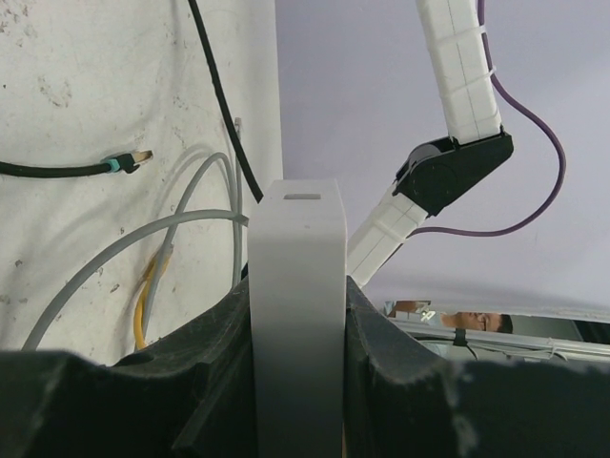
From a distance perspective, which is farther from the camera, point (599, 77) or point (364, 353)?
point (599, 77)

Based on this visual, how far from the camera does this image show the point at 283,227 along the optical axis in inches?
3.60

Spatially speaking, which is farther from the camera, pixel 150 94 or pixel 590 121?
pixel 590 121

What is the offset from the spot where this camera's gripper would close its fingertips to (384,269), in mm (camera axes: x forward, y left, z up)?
(799, -185, -75)

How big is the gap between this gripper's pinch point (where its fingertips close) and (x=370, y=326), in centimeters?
6.0

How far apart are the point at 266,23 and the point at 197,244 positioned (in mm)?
374

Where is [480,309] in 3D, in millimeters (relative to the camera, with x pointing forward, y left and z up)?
(968, -420, -193)

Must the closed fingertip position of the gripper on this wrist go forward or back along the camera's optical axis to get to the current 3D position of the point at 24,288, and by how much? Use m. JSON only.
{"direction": "forward", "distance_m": 0.090}

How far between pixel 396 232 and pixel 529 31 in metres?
0.43

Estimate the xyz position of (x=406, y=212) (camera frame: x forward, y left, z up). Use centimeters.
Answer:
(50.9, -12.6, 2.0)

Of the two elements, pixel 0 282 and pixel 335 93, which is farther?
pixel 335 93

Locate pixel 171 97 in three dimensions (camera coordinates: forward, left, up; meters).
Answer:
(0.380, 0.122, 0.119)

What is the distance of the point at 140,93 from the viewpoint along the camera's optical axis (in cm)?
33.4

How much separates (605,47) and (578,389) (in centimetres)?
84.0

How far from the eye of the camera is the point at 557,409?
0.099ft

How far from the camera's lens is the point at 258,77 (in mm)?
616

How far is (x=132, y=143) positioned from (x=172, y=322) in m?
0.18

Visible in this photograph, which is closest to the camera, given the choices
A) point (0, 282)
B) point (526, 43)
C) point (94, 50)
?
point (0, 282)

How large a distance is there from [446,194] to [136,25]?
0.36m

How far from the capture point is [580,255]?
858 mm

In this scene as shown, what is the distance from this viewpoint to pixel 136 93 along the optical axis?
0.33m

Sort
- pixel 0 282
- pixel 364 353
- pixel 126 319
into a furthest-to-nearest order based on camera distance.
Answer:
pixel 126 319 > pixel 0 282 > pixel 364 353

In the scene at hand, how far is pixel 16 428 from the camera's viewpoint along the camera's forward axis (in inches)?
1.22

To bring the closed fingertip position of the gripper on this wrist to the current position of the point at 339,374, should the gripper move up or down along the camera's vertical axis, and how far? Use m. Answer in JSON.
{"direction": "down", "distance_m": 0.017}

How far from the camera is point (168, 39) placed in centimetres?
36.8

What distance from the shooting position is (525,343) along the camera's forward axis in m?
0.92

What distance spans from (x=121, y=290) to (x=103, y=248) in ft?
0.14
